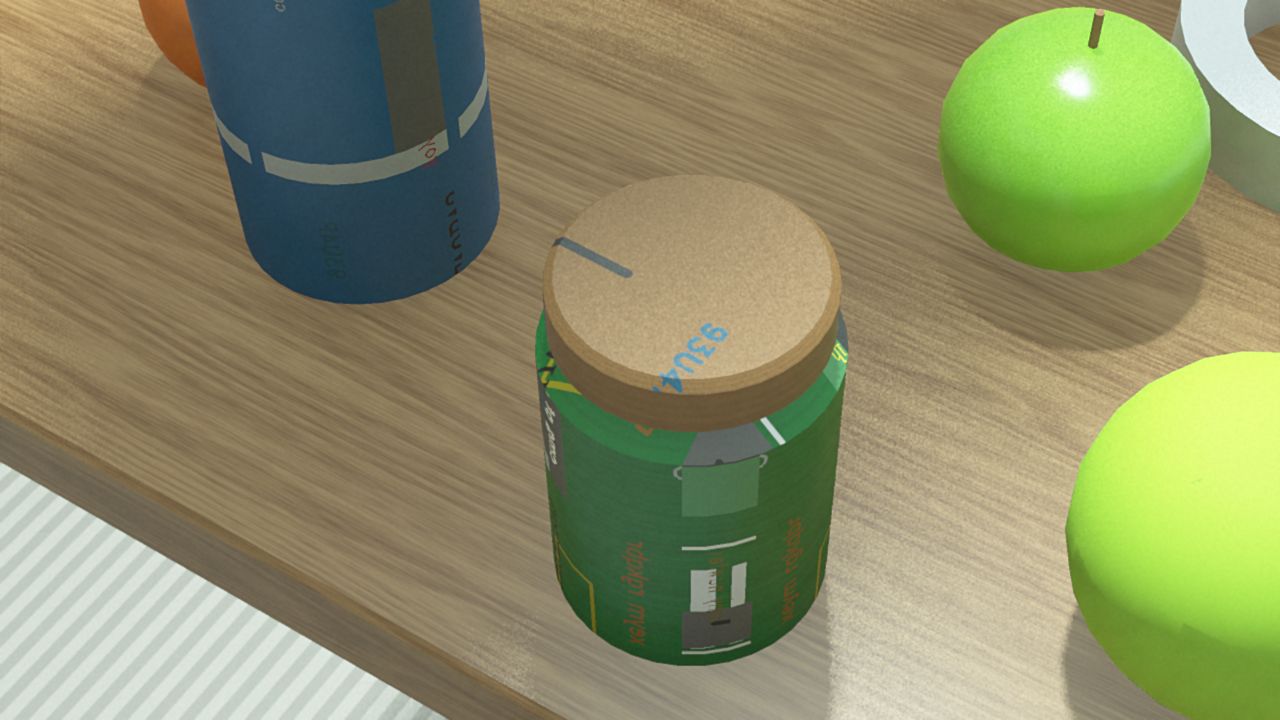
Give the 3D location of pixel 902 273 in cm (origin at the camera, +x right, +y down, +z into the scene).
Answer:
(6.8, -2.3, 49.1)

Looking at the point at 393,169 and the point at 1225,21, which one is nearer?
the point at 393,169

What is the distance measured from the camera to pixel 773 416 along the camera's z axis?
35.6cm

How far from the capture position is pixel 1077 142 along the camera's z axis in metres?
0.45

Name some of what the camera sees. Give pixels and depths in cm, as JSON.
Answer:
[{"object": "jar", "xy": [691, 415], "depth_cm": 34.6}]

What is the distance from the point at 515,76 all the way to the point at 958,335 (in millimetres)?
154

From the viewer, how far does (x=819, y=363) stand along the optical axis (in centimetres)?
35.5

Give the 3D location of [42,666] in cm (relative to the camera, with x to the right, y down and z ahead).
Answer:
(-44.9, 23.0, 141.4)

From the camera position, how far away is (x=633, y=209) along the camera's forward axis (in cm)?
37.0

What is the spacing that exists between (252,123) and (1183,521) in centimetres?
22.7

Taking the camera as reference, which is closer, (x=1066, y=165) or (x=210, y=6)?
(x=210, y=6)

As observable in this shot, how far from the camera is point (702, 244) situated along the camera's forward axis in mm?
363

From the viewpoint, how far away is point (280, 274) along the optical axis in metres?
0.48

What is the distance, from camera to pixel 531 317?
483 millimetres

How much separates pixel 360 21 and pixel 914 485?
0.548 feet

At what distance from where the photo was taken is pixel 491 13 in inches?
22.15

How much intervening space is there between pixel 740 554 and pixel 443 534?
9.0cm

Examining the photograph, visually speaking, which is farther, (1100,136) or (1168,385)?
(1100,136)
